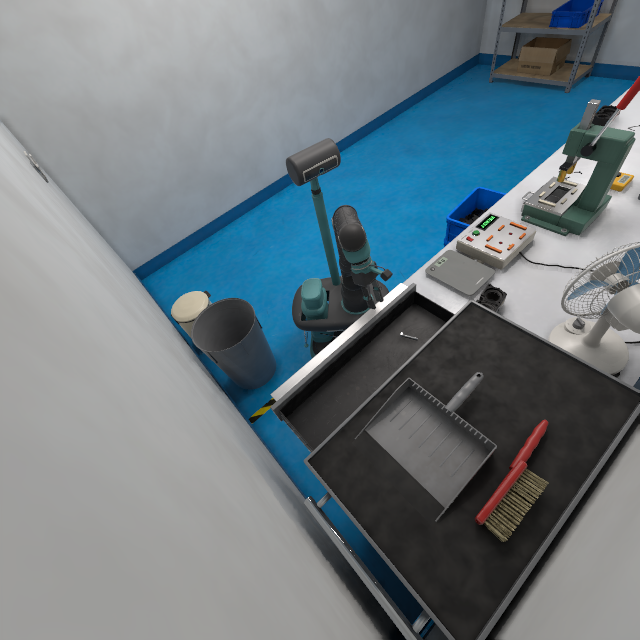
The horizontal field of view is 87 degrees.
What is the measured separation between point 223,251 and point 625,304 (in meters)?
2.788

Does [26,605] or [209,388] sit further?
[209,388]

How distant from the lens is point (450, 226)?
219.2 cm

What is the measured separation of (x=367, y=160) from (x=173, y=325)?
8.295 feet

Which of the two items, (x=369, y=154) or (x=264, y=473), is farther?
(x=369, y=154)

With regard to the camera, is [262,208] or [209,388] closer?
[209,388]

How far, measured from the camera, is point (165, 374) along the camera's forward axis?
2.270 feet

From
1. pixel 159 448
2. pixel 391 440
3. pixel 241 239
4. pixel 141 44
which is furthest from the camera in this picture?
pixel 241 239

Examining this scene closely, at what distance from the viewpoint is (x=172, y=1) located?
217.5 cm

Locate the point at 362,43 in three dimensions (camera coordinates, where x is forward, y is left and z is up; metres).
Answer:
(3.201, -0.402, 2.614)

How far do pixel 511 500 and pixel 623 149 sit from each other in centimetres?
124.3

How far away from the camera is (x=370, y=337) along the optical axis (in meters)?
1.132

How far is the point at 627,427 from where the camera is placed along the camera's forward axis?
746 millimetres

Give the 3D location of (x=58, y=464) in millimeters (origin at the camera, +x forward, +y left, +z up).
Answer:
(187, 145, -80)

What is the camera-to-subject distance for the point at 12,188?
688 mm

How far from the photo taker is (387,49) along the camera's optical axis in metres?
3.416

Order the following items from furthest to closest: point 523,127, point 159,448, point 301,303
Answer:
point 523,127 → point 301,303 → point 159,448

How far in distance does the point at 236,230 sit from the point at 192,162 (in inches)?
26.14

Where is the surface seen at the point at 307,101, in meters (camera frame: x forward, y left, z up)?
(3.147, 0.116, 2.030)

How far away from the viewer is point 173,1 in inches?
85.76

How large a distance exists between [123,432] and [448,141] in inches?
155.37

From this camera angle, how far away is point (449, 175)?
3072 mm

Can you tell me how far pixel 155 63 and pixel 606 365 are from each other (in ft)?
9.823
